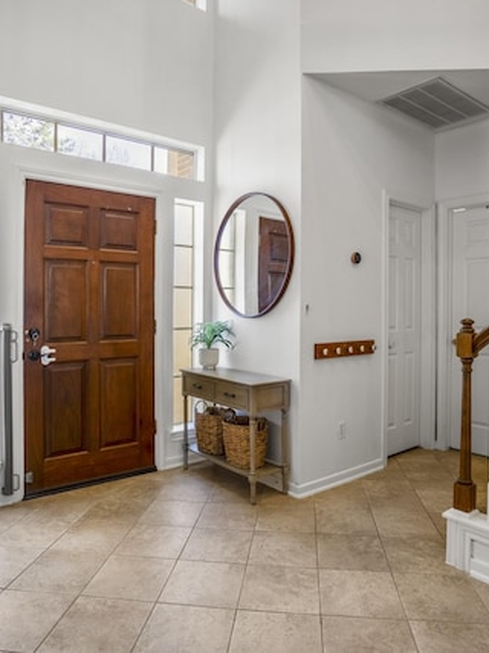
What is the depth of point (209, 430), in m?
3.494
